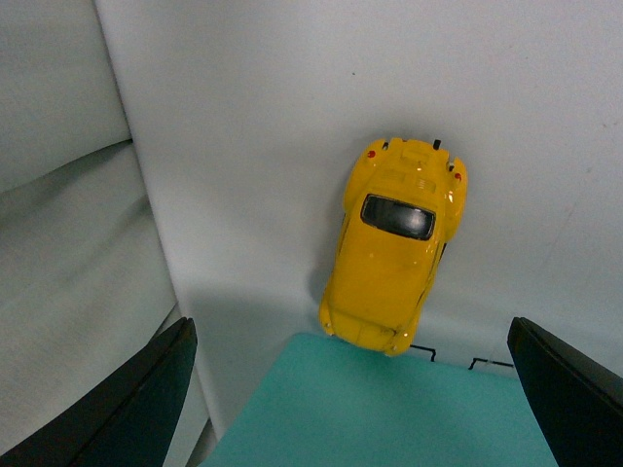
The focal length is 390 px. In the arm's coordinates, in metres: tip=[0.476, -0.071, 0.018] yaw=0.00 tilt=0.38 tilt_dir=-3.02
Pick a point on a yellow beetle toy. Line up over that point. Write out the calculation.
Yellow beetle toy: pixel (394, 248)
Going straight down, the gripper lands at: (385, 231)
Error right in the picture ≈ 0.005 m
Error up in the picture ≈ -0.005 m
Picture right, in the arm's axes = (cos(yaw), sin(yaw)) = (cos(0.00), sin(0.00)) = (1.000, 0.000)
Picture up, in the arm's axes = (-sin(yaw), cos(yaw)) = (0.000, 1.000)
Move = error right × picture right + error up × picture up = 0.005 × (1.000, 0.000) + (-0.005) × (0.000, 1.000) = (0.005, -0.005) m
Target = tip + move = (0.476, -0.071) + (0.005, -0.005) = (0.481, -0.076) m
Length of the move = √(0.005² + (-0.005)²) = 0.007 m
Lined up already (within 0.02 m)? 0.007 < 0.02, so yes
